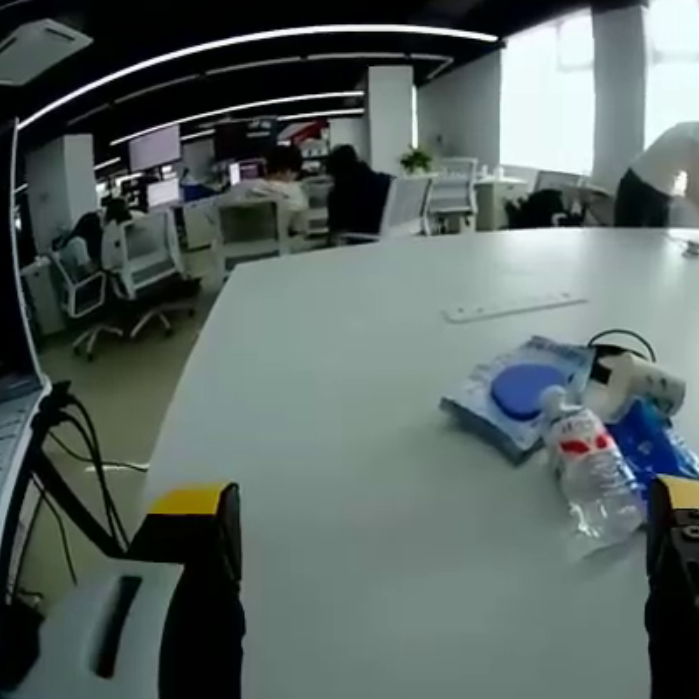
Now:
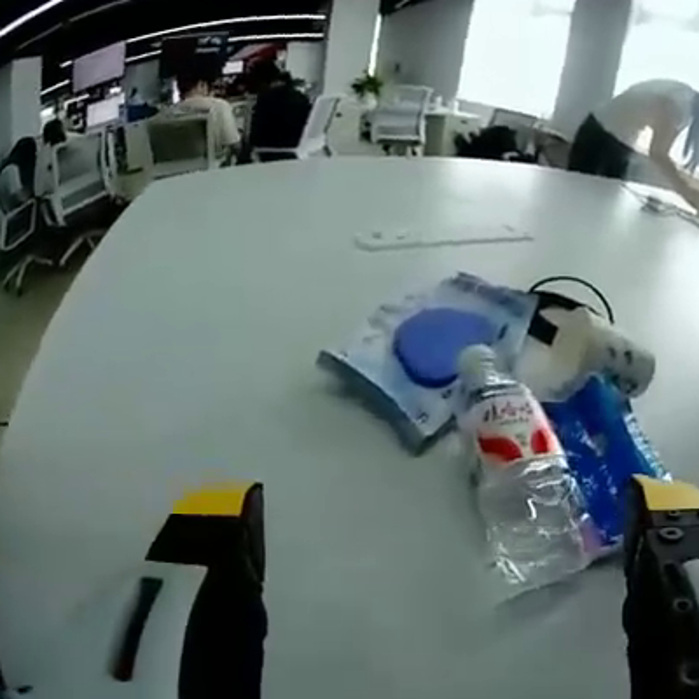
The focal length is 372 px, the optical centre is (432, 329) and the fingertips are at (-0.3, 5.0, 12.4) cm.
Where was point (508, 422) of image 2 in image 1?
[579, 431]
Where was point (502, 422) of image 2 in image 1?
[575, 431]
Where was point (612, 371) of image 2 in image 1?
[651, 395]
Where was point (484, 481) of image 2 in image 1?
[566, 472]
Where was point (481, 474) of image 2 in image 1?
[563, 467]
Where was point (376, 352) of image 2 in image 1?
[479, 398]
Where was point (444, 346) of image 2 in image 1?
[529, 389]
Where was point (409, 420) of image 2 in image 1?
[511, 440]
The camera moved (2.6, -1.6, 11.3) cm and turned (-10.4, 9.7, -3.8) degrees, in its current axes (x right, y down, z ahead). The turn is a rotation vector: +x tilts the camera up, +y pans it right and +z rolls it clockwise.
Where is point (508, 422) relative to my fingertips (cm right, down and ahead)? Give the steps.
Same point in image 1: (579, 431)
Lens distortion: too large to triangulate
Depth by eye: about 21.0 cm
Right of the camera: about 4.4 cm
Down from the camera: about 5.4 cm
From the fingertips = (right, down, depth) - fingertips = (4.4, 5.4, 21.0) - (-0.3, 5.0, 12.4) = (4.7, 0.4, 8.6) cm
Is that point where the fingertips would close? no
